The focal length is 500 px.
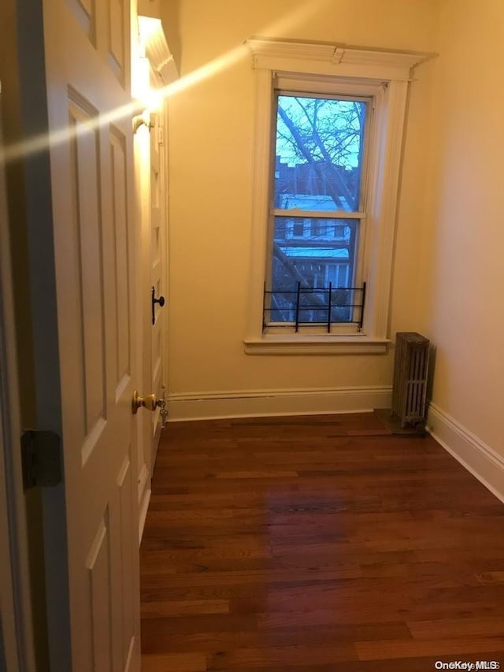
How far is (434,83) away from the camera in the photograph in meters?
3.37

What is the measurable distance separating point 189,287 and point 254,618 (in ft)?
7.10

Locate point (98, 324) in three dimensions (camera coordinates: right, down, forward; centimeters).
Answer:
(-31, -2, 99)

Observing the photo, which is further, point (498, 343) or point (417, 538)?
point (498, 343)

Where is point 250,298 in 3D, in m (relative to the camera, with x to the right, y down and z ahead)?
(-0.01, -0.27, 3.51)

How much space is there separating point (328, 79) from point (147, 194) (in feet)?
5.88

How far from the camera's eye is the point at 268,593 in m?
1.95

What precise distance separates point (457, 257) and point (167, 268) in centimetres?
188

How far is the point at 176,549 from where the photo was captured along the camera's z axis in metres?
2.19

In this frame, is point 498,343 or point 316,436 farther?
point 316,436

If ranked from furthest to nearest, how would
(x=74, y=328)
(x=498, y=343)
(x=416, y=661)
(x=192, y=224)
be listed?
(x=192, y=224) > (x=498, y=343) > (x=416, y=661) > (x=74, y=328)

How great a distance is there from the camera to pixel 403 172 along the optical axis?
11.5 ft

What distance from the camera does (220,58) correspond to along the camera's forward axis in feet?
10.4

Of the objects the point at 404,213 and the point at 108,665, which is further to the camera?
the point at 404,213

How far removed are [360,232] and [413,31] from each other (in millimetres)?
1346

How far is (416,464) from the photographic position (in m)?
3.03

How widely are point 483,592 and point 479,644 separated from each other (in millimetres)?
286

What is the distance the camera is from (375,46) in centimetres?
328

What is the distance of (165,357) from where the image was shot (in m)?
3.43

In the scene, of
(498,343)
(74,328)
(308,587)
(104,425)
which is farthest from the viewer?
(498,343)

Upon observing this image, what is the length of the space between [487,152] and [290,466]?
2144mm

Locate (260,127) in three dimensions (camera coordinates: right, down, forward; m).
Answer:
(0.05, -1.37, 3.26)

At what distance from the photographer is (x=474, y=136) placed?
9.70 ft
